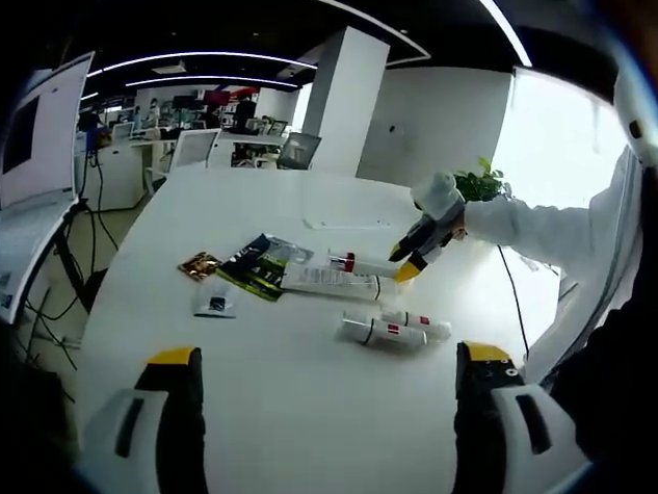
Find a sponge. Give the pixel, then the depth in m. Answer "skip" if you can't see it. skip
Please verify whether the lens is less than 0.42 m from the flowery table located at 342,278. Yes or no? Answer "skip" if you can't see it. skip
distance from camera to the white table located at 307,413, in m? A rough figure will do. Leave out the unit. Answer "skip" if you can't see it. 0.17
